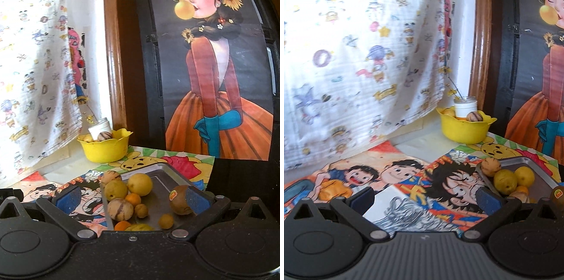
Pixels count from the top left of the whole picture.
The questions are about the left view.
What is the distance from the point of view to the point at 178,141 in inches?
34.12

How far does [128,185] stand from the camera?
348 mm

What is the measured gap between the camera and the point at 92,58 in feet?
2.263

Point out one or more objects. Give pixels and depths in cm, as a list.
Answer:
- tray (159, 172): 45.4 cm
- striped fruit (104, 136): 52.8 cm
- yellow bowl (108, 150): 55.1 cm

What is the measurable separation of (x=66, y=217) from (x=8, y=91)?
19.00 inches

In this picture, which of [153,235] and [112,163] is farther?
[112,163]

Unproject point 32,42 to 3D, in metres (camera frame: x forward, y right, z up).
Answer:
(0.381, -0.355, 0.341)

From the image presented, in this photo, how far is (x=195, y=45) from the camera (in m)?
0.692

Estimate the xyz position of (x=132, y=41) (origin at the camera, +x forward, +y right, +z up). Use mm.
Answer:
(745, -32, 527)

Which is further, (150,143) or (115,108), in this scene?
(150,143)

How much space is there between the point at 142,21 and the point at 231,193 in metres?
1.134

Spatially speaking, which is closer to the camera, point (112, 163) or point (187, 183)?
point (187, 183)

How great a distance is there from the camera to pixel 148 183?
1.139ft

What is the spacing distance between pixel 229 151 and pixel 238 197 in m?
0.293

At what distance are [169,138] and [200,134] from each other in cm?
17.7

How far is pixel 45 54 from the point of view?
1.448ft

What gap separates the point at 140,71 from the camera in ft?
2.719

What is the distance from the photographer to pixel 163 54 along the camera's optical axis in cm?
78.1
